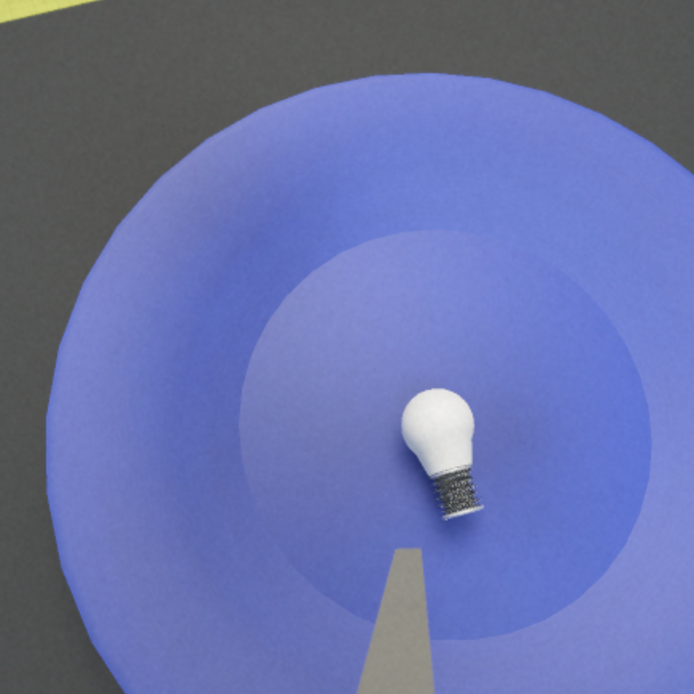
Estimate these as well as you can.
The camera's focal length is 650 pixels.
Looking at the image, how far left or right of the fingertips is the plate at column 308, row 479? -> 64 mm to the left
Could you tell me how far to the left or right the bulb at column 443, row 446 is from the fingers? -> 22 mm to the left
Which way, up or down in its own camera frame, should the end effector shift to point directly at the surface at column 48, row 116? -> up
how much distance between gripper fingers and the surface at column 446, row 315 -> roughly 122 mm
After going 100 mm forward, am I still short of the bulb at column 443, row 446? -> no
